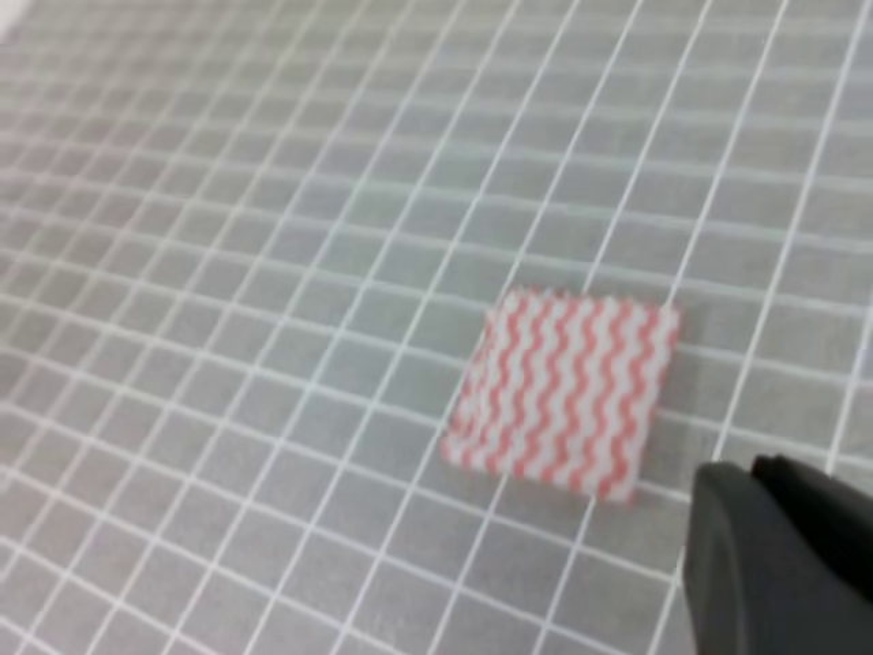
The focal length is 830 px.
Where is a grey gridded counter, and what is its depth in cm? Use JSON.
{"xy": [246, 244], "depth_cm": 60.5}
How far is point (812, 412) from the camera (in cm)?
39.0
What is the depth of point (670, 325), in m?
0.44
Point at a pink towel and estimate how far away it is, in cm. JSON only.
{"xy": [568, 393], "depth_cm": 43.7}
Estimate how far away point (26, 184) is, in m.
0.76
